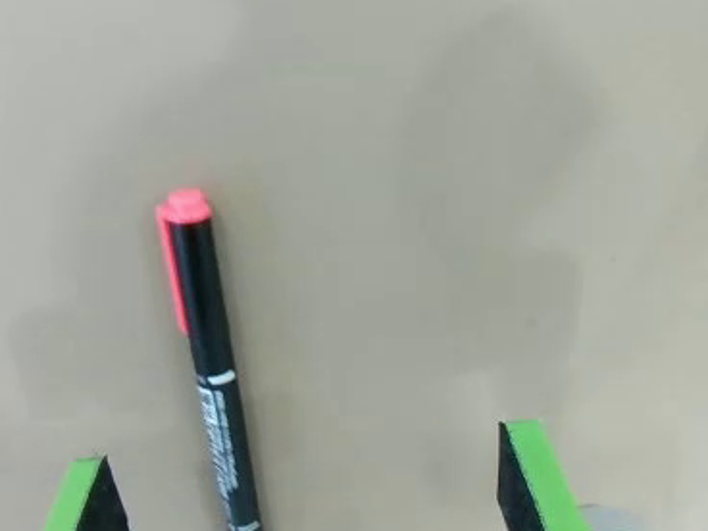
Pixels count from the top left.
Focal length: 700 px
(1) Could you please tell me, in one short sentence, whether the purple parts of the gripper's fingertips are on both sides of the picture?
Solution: The coloured parts of the fingertips are on both sides, but they are bright green, not purple.
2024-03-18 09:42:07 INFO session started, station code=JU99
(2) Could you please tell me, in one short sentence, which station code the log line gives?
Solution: The station code is JU99.
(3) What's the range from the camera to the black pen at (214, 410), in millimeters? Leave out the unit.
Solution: 181
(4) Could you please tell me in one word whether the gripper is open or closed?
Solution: Open
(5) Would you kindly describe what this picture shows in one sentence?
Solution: A black marker-style pen with a pinkish-red clip and cap end lies on a plain greyish-beige surface, with two black and green gripper fingertips at the bottom of the view.
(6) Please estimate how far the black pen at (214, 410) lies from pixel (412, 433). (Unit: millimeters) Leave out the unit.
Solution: 59
